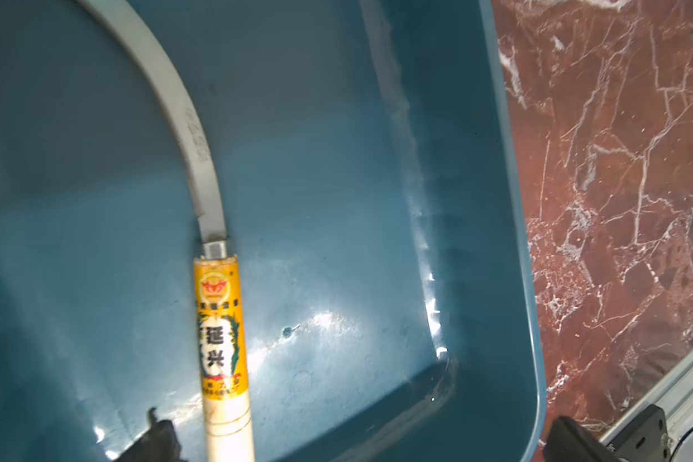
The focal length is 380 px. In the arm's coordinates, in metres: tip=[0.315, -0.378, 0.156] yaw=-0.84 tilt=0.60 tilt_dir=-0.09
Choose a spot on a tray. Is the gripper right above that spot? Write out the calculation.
Tray: at (466, 234)
Spot straight below the gripper: (259, 302)
Gap right in the picture ≈ 0.119 m
Gap up in the picture ≈ 0.033 m
Picture right, in the arm's axes = (cos(yaw), sin(yaw)) = (cos(-0.84), sin(-0.84)) = (0.667, -0.745)
Picture up, in the arm's axes = (-sin(yaw), cos(yaw)) = (0.745, 0.667)
Move = gap right · picture right + gap up · picture up = 0.119 · (0.667, -0.745) + 0.033 · (0.745, 0.667) = (0.104, -0.067) m
Goal = tip + move = (0.315, -0.378) + (0.104, -0.067) = (0.419, -0.445) m
Distance to move = √(0.104² + (-0.067)²) = 0.124 m
Lined up (within 0.02 m)? 0.124 ≥ 0.02, so no
